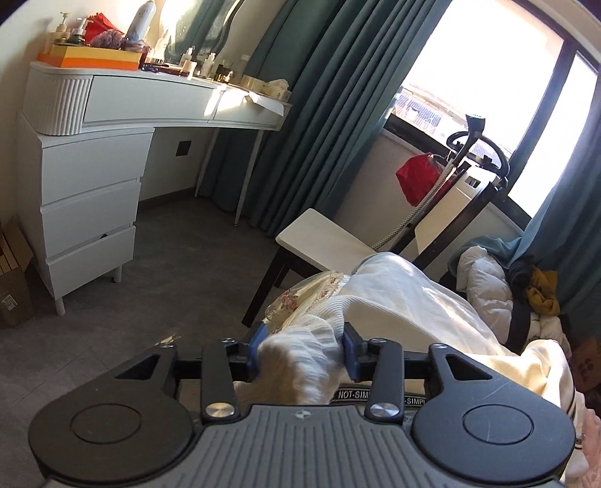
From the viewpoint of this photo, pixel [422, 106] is 1.34 metres away.
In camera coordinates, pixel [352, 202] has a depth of 1.57 metres.
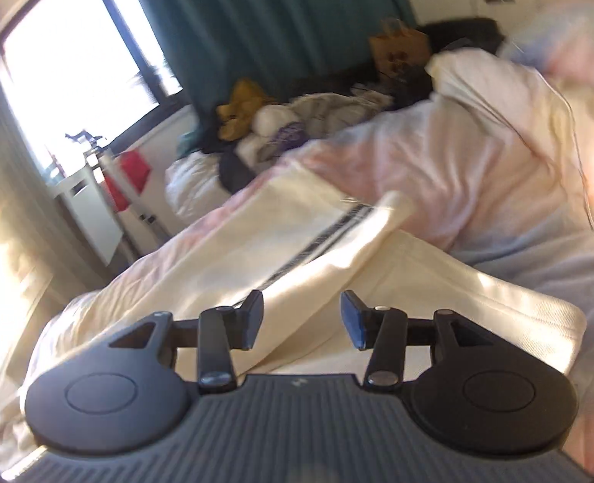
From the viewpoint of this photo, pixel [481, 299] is 0.20 metres away.
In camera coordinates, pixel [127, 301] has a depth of 0.45 metres.
